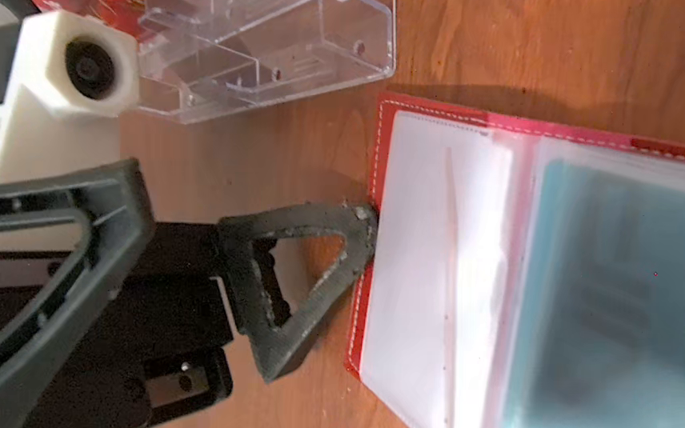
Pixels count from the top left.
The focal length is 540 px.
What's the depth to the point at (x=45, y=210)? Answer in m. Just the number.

0.134

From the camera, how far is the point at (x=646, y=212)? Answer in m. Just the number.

0.110

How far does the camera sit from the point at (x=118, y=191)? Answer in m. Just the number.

0.126

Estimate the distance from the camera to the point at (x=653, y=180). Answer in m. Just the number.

0.109

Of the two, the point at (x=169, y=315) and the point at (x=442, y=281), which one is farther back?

point at (x=169, y=315)

